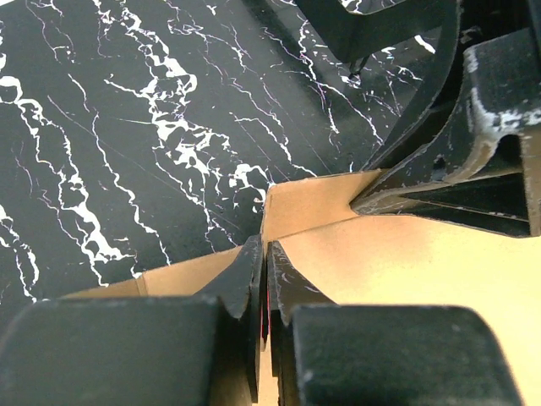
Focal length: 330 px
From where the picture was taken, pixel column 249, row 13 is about 345mm away.
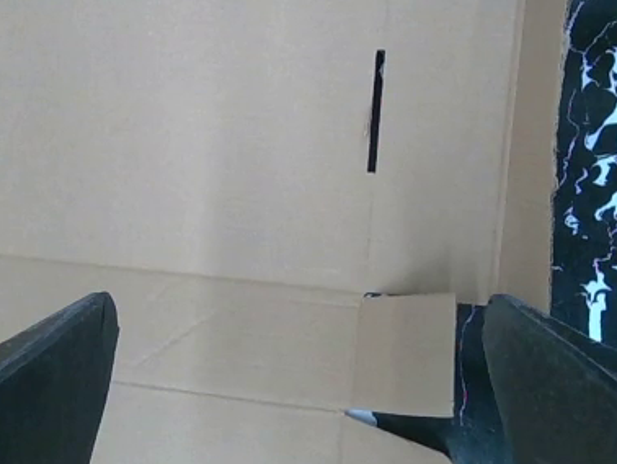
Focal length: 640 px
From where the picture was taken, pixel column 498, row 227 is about 304mm away.
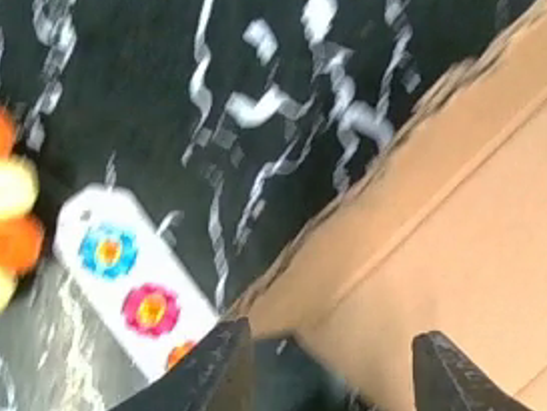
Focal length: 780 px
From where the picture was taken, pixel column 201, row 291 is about 240mm away.
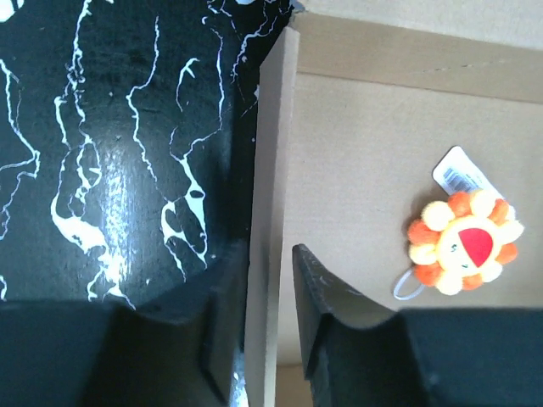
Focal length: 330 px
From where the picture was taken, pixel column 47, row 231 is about 171mm away.
